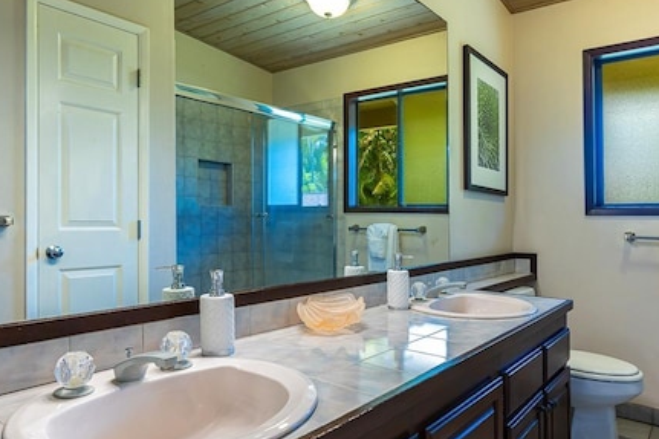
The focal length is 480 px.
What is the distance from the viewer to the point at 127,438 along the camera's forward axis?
0.89 m

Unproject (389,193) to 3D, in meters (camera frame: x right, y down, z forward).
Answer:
(0.25, -0.11, 2.00)

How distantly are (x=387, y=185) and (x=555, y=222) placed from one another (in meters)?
1.44

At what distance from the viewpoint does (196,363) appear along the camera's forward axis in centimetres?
105

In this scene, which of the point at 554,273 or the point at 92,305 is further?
the point at 554,273

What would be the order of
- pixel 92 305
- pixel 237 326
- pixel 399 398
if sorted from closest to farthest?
pixel 399 398 → pixel 92 305 → pixel 237 326

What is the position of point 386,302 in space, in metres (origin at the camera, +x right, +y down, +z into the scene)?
(0.22, 0.32, 1.83)

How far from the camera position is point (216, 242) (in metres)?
1.30

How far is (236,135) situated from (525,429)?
1.22m

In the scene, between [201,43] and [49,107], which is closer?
[49,107]

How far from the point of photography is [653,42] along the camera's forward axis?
2513mm

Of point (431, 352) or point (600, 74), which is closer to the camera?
point (431, 352)

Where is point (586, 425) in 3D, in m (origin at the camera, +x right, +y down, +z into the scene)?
(1.24, 1.00, 2.21)

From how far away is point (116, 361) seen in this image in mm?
1048

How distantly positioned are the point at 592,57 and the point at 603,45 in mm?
82

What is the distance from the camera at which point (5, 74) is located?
3.11 feet

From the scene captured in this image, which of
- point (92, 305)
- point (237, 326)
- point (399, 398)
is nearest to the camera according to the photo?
point (399, 398)

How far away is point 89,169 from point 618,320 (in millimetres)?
2729

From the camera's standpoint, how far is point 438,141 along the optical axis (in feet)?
7.44

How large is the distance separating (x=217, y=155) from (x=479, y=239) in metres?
1.74

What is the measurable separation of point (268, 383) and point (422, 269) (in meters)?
1.25

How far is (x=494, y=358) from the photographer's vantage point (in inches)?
49.0

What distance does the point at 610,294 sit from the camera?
8.62ft
